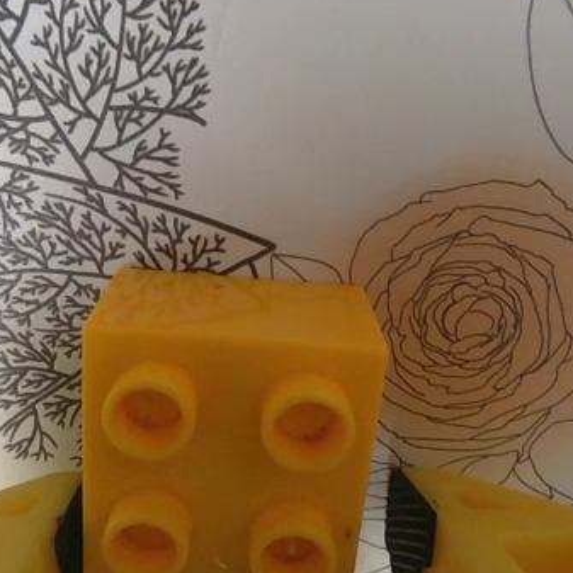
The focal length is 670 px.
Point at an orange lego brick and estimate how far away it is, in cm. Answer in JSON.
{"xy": [230, 391], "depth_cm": 7.2}
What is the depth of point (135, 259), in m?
0.09
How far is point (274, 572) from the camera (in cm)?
7.6
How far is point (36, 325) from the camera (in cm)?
8.9
